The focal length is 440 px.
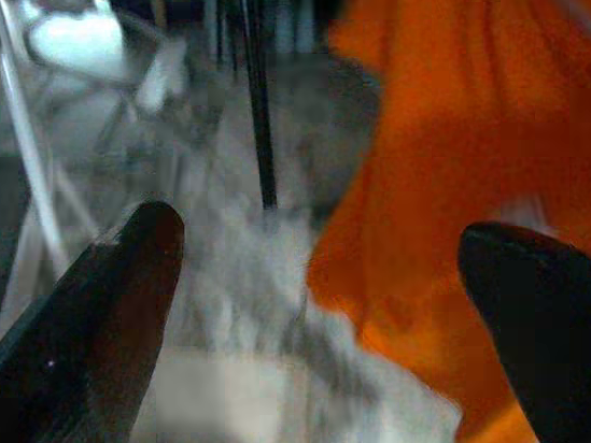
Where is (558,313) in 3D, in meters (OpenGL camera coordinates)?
(0.043, -0.015, -0.070)

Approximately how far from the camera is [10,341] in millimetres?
61

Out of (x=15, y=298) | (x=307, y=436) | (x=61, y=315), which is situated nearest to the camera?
(x=61, y=315)

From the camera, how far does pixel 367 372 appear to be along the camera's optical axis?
79.9 centimetres

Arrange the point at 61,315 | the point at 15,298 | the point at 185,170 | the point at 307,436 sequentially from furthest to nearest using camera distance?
the point at 185,170
the point at 307,436
the point at 15,298
the point at 61,315

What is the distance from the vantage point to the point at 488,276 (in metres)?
0.090

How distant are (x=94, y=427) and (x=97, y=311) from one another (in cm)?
1.7

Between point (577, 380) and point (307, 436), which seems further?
point (307, 436)

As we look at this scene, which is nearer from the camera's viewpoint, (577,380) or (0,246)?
(577,380)

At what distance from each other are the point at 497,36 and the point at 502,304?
9.21 inches

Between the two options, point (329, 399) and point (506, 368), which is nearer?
point (506, 368)

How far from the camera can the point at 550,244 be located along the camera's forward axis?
7.8 cm

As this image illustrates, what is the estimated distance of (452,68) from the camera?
27.5 centimetres

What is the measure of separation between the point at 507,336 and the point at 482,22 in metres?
0.242

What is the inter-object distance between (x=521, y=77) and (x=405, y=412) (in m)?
0.660

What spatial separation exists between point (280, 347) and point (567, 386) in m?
0.788

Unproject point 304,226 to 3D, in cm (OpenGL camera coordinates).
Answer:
(1.9, -1.1, -97.5)

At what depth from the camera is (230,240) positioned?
0.942 meters

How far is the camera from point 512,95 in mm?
262

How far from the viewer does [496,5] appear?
0.266 meters

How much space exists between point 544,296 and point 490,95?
0.756 ft

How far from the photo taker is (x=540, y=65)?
262 millimetres

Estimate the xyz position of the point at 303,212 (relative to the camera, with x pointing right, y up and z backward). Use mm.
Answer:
(17, 21, -998)
